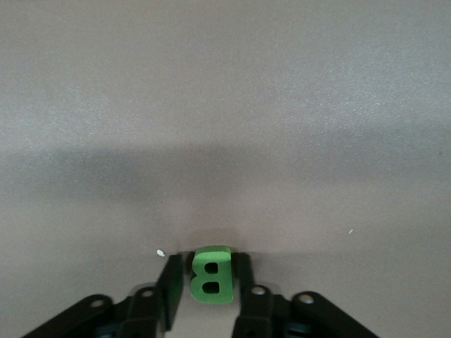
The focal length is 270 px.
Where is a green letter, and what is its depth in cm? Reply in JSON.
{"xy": [212, 285], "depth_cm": 15.7}
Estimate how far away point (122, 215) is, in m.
0.158
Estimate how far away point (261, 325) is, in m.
0.088
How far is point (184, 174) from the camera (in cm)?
15.4
